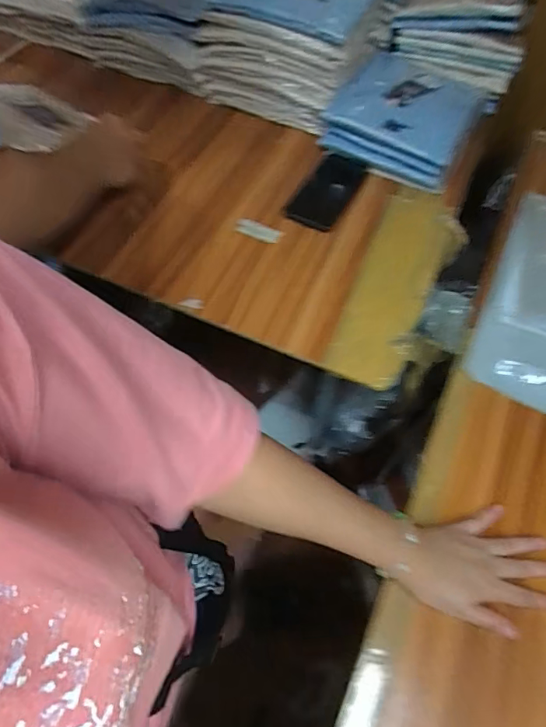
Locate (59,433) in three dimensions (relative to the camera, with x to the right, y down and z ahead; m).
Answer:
(-0.103, 0.034, 0.219)

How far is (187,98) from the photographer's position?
0.901 metres

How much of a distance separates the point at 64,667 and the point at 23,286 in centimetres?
15.2

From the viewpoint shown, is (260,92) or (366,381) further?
(260,92)

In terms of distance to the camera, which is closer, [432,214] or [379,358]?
[379,358]

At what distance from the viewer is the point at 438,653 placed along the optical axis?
1.349 ft

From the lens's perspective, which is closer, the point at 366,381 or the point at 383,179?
the point at 366,381

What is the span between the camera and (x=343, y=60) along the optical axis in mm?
744

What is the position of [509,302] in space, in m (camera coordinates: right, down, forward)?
(0.321, -0.083, 0.618)

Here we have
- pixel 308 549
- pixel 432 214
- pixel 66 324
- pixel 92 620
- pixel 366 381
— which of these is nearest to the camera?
pixel 92 620

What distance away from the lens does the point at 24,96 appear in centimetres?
71.5

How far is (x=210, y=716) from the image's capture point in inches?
43.32

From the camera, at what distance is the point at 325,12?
0.755 meters

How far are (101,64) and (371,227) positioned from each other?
2.204ft

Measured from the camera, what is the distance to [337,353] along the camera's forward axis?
22.92 inches

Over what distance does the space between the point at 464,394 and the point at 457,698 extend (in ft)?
1.015

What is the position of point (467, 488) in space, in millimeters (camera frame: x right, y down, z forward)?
(210, 134, 490)

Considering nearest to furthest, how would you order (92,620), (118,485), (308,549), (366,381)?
1. (92,620)
2. (118,485)
3. (366,381)
4. (308,549)

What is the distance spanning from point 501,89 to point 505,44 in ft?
0.228

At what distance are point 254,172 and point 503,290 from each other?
0.449 m

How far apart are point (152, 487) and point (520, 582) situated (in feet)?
1.232

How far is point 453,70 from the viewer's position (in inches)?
31.95

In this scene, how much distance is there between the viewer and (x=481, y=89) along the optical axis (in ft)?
2.655
